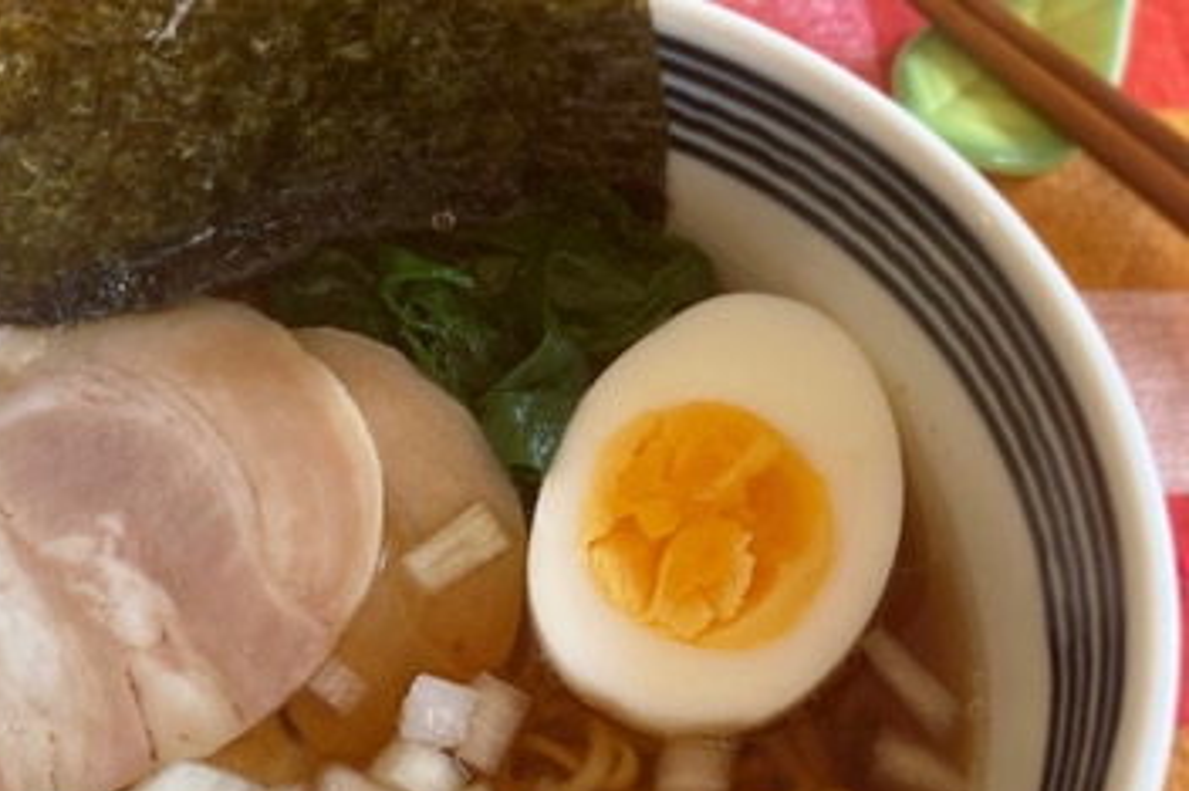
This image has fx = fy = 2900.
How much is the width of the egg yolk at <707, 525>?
3.0 centimetres
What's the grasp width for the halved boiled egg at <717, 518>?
4.3 centimetres
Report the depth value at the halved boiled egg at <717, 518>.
34.8 centimetres
